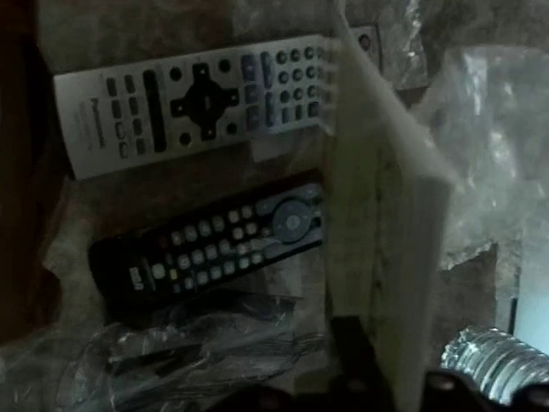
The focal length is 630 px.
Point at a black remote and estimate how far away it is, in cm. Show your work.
Pixel: (216, 237)
Edges: (199, 208), (224, 283)
Size in the image = sqrt((224 - 199)^2 + (283 - 208)^2) = 79 px
Actual size ≈ 4.6 cm
Depth = focal length * actual size / size in the image = 630 * 4.6 / 79 = 36.7 cm
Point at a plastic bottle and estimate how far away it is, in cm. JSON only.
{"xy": [522, 365], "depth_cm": 47.1}
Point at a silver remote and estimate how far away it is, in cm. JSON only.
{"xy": [199, 109], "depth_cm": 32.0}
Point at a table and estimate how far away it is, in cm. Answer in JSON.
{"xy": [123, 15], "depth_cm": 30.7}
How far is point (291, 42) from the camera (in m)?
0.333
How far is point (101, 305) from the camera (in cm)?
35.8
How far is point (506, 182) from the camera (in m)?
0.431
